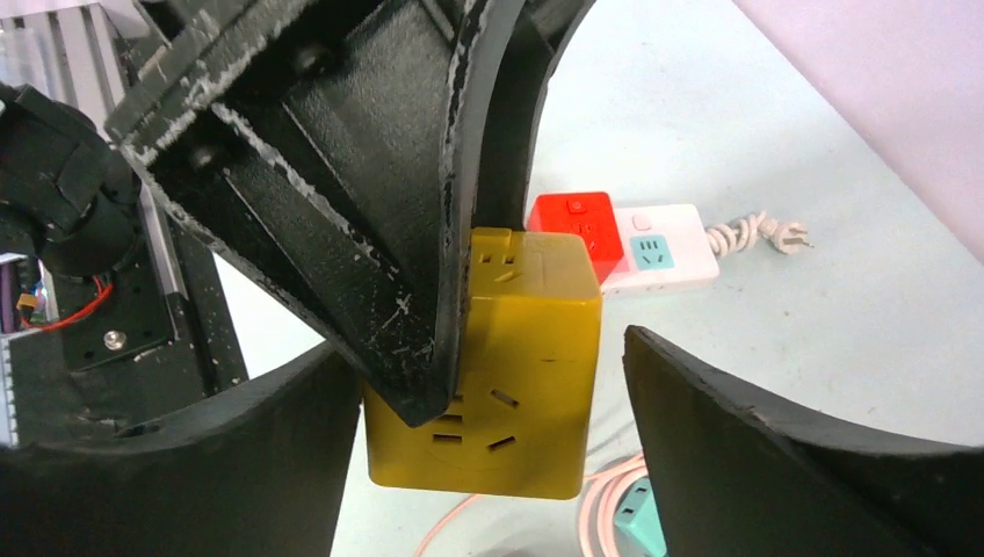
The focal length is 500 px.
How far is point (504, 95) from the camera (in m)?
0.145
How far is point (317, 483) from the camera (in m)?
0.109
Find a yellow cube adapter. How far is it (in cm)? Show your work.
Location: (504, 446)
Edges: (471, 492), (494, 229)
Apparent size = sqrt((494 - 471)^2 + (492 - 229)^2) = 264 px
Physical size: about 7.0 cm
Depth = focal length * physical size / apparent size = 500 * 7.0 / 264 = 13.3 cm
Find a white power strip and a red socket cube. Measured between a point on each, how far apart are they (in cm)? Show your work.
White power strip: at (667, 263), depth: about 43.6 cm
Red socket cube: at (569, 214), depth: about 37.5 cm
Offset in the image plane: about 10.2 cm
Depth offset = 43.6 - 37.5 = 6.1 cm
Straight-line distance = sqrt(offset in the image plane^2 + depth offset^2) = sqrt(10.2^2 + 6.1^2) = 11.9 cm
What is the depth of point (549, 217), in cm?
37.1
